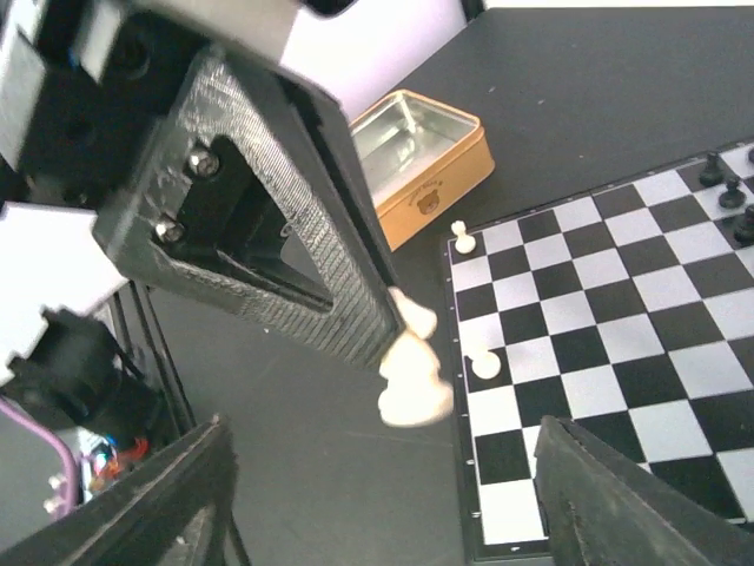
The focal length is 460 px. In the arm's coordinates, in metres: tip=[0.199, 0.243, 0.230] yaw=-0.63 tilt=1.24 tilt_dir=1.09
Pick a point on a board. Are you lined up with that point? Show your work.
Board: pixel (660, 342)
Going straight down, the gripper lands: below the image
Gap right in the image ≈ 0.101 m
Gap up in the image ≈ 0.132 m
Image right, in the arm's axes = (cos(yaw), sin(yaw)) = (cos(-0.63), sin(-0.63)) = (0.808, -0.589)
Image up, in the arm's axes = (-sin(yaw), cos(yaw)) = (0.589, 0.808)
Move = gap right × image right + gap up × image up = 0.101 × (0.808, -0.589) + 0.132 × (0.589, 0.808) = (0.159, 0.047) m
Target = tip + move = (0.199, 0.243) + (0.159, 0.047) = (0.358, 0.290) m
Distance to move = √(0.159² + 0.047²) = 0.166 m
Lined up (within 0.02 m)? 0.166 ≥ 0.02, so no
